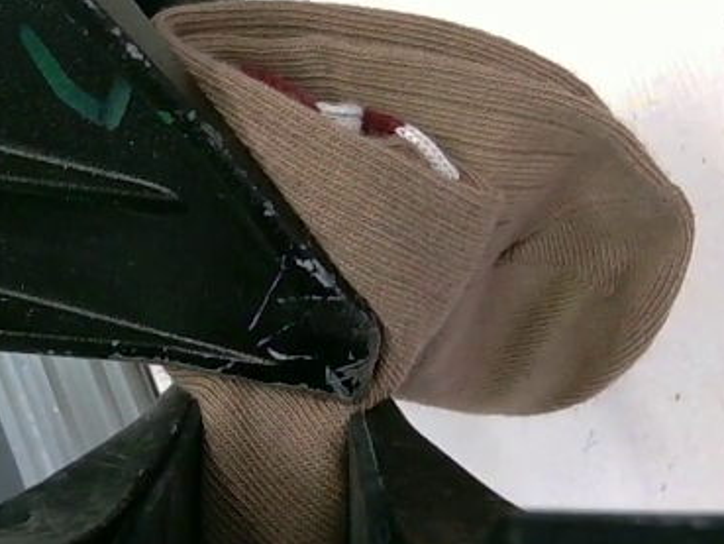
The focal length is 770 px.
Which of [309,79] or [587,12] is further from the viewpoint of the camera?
[587,12]

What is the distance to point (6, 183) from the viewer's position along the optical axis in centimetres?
9.8

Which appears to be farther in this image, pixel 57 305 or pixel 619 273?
pixel 619 273

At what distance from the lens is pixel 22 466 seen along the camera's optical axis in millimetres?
423

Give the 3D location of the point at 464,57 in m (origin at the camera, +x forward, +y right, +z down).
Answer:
(0.121, 0.016, -0.033)

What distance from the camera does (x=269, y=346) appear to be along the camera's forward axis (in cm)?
10.8

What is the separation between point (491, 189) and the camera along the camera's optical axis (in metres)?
0.120

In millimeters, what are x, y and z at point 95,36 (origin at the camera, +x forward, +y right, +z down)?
(92, -32, -29)

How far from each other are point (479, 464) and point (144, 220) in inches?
11.02

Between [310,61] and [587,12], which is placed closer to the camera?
[310,61]

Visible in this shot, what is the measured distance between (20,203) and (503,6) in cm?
26.5

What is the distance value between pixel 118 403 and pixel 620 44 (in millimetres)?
295

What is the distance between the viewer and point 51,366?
1.346 feet

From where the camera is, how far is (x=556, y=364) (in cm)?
15.3

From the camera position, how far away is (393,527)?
0.239 feet

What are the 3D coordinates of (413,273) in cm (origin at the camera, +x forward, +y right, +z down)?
(11.1, 0.7, 0.0)

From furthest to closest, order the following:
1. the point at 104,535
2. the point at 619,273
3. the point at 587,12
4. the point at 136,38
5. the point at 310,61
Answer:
the point at 587,12 > the point at 619,273 > the point at 310,61 > the point at 136,38 > the point at 104,535

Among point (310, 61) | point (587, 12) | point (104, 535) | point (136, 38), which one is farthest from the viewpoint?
point (587, 12)

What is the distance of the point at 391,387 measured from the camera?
0.117 m

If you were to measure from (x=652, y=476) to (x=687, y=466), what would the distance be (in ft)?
0.048

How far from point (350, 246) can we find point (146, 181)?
2.9 centimetres

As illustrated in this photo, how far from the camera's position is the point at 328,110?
0.387 ft

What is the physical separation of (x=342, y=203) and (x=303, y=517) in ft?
0.155
